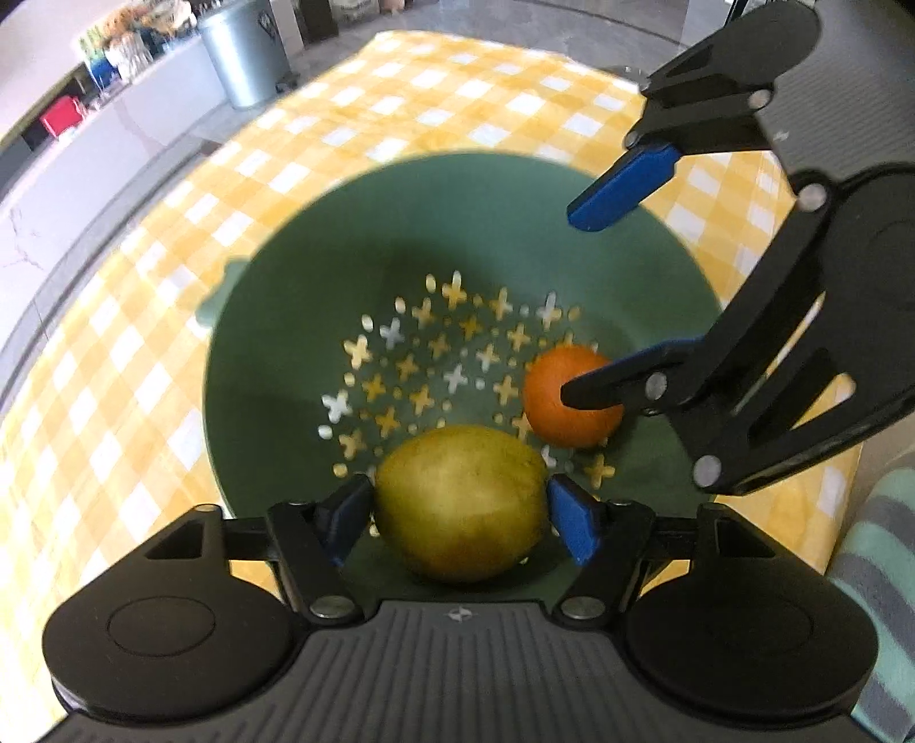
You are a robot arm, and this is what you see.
**Question:** If a divider were set up midway between the green colander and the yellow-green pear, which compartment would the yellow-green pear end up in, from the camera's view: left or right?
**Answer:** right

**Question:** Which direction, right or left, is a sideways-moving arm going if it passes over the green colander before the yellow-green pear?
**Answer:** right

**Question:** Should the camera swing right or left to carry the grey bin at (x=243, y=55) away from the centre of the view?
**Answer:** right

**Question:** If the image were cropped to keep only x >= width / 2, would the grey bin at (x=243, y=55) be cut out?
**Answer:** yes

**Question:** If a gradient fades the image to black at its bottom edge, which of the green colander or the yellow-green pear would be dimmed more?
**Answer:** the yellow-green pear

